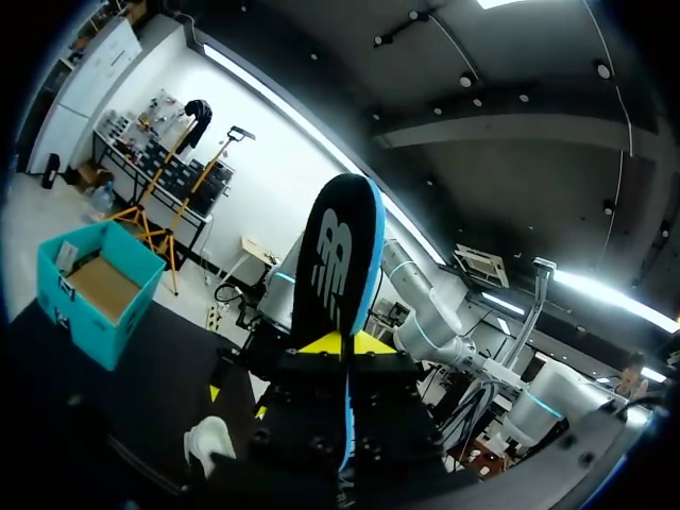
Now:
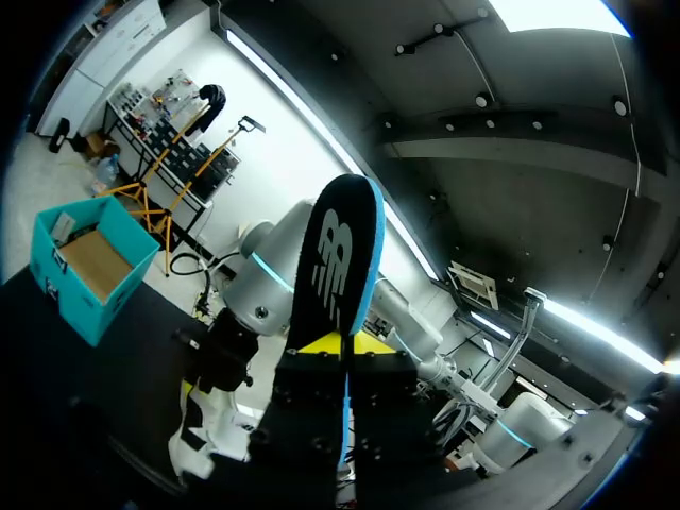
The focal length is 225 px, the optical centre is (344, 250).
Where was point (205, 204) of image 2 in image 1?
[205, 219]
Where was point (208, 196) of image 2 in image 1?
[207, 210]
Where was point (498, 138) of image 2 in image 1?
[487, 116]
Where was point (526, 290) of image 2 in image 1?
[535, 260]
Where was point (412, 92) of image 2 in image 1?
[396, 82]
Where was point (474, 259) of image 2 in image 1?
[478, 240]
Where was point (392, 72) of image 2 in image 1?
[373, 64]
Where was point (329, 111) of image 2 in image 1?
[316, 110]
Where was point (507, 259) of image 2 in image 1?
[511, 236]
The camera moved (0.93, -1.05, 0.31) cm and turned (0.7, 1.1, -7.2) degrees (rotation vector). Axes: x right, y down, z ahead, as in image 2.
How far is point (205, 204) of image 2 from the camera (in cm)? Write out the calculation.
Match in image 1: (205, 219)
Lens distortion: too large to triangulate
Depth by eye ≈ 234.3 cm
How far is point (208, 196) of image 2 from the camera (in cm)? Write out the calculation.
Match in image 1: (207, 210)
Lens distortion: too large to triangulate
Depth by eye ≈ 240.7 cm
